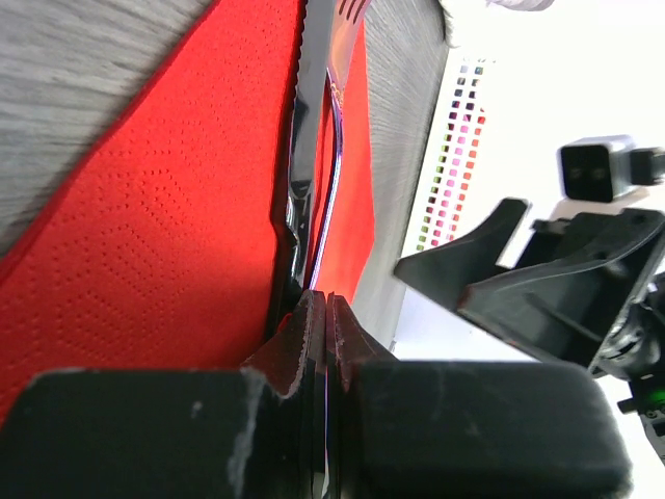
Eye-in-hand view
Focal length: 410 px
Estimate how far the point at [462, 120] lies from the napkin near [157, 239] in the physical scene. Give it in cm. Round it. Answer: 37cm
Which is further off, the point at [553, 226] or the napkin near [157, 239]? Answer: the point at [553, 226]
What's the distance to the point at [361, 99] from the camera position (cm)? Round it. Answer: 16cm
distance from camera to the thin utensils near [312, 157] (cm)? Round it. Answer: 12cm
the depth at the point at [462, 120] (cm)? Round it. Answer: 39cm
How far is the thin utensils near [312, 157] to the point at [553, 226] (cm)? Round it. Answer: 23cm
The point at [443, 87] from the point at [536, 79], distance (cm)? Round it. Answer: 8cm
